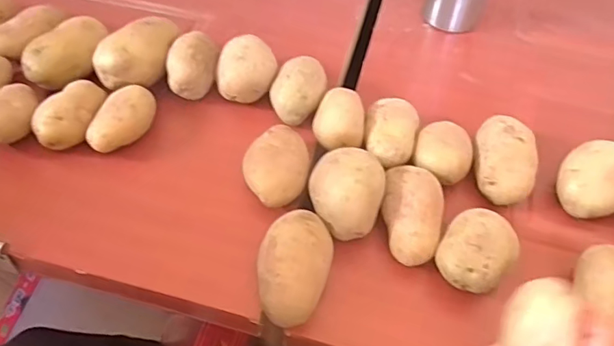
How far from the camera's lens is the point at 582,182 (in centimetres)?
44.4

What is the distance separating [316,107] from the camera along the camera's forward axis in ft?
1.603

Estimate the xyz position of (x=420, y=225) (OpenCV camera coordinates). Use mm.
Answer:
(91, 42, 408)

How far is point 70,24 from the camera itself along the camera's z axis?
0.509 metres

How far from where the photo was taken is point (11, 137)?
462 mm

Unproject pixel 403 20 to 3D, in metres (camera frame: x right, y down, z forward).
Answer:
(0.120, -0.188, 0.629)

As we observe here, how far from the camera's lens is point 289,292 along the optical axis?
1.219ft

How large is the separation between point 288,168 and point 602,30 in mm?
493

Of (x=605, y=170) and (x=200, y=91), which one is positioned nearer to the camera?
(x=605, y=170)

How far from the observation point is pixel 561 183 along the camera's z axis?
460mm

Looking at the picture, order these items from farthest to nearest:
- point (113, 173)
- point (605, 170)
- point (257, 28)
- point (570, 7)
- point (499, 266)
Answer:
point (570, 7), point (257, 28), point (113, 173), point (605, 170), point (499, 266)

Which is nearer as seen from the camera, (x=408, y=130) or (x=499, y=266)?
(x=499, y=266)

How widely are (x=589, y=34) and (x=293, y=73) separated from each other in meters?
0.422

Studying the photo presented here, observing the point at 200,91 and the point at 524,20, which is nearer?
the point at 200,91

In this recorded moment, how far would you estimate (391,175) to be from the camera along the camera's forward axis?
1.441ft

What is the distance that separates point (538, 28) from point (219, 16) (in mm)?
406

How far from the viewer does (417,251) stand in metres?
0.409

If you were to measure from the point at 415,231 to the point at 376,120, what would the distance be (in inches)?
4.79

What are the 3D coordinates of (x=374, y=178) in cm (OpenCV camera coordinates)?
(5.4, 0.4, 40.7)

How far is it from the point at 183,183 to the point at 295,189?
125mm

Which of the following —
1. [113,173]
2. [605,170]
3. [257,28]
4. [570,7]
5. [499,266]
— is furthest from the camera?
[570,7]

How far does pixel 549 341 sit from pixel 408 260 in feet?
0.447

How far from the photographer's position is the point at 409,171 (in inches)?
17.16
